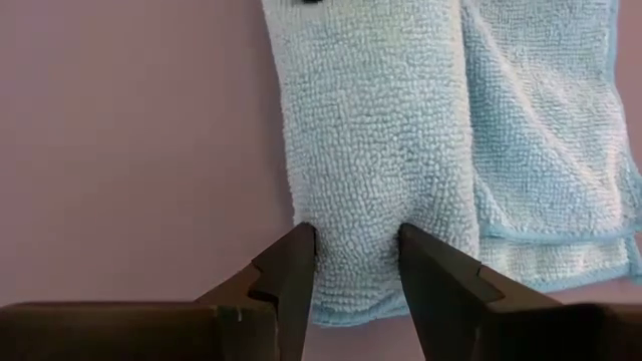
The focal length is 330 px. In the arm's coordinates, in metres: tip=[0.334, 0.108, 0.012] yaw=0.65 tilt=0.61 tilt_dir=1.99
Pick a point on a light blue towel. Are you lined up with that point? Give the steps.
Light blue towel: at (376, 130)
Spot straight below the gripper: (354, 237)
Gap right in the image ~ 0.002 m
Gap up in the image ~ 0.030 m
Image right, in the arm's axes = (cos(yaw), sin(yaw)) = (cos(0.65), sin(0.65)) = (0.796, 0.605)
Image up, in the arm's axes = (-sin(yaw), cos(yaw)) = (-0.605, 0.796)
Move = gap right * image right + gap up * image up = 0.002 * (0.796, 0.605) + 0.030 * (-0.605, 0.796) = (-0.017, 0.025) m
New position = tip + move = (0.334, 0.108) + (-0.017, 0.025) = (0.317, 0.133) m
Length of the move = sqrt((-0.017)**2 + 0.025**2) = 0.030 m
Lined up (within 0.02 m)? 0.030 >= 0.02, so no
